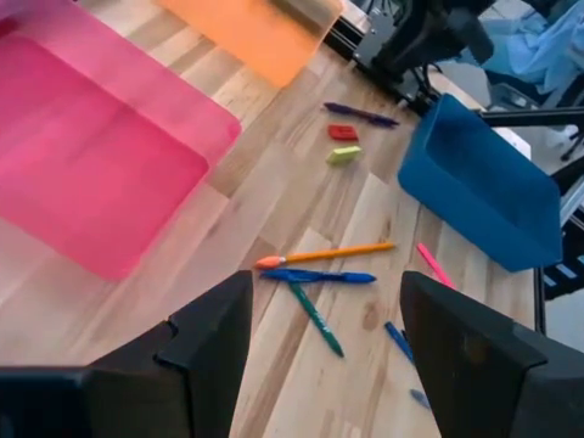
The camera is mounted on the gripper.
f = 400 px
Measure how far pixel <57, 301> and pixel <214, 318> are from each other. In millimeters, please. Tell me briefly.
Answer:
Straight-line distance, pixel <57, 301> to pixel <214, 318>: 286 mm.
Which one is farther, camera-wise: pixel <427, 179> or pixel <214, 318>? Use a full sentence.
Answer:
Of pixel <427, 179> and pixel <214, 318>, the one sitting further away is pixel <427, 179>.
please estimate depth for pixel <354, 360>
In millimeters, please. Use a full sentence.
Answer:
By my estimate, pixel <354, 360> is 394 mm from the camera.
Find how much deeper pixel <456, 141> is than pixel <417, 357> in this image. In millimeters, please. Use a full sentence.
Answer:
Seen from the camera, pixel <456, 141> lies further off than pixel <417, 357> by about 562 mm.
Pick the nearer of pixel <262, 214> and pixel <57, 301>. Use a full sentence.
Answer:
Looking at pixel <262, 214> and pixel <57, 301>, what sits nearer the lens is pixel <57, 301>.
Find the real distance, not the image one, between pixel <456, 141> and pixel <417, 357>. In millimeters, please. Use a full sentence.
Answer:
The distance from pixel <456, 141> to pixel <417, 357> is 635 mm.
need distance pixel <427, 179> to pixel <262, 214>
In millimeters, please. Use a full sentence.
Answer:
The vector from pixel <427, 179> to pixel <262, 214> has a length of 244 mm.
